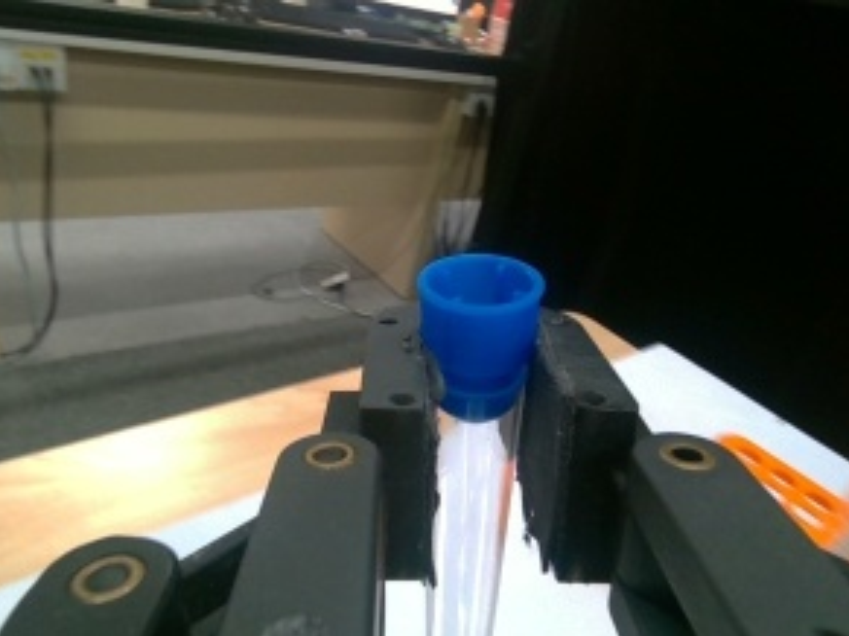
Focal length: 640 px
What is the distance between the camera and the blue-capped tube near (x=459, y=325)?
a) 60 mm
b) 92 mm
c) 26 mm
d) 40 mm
b
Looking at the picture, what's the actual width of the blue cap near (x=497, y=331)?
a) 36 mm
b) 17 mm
b
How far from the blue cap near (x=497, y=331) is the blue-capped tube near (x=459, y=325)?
6 mm
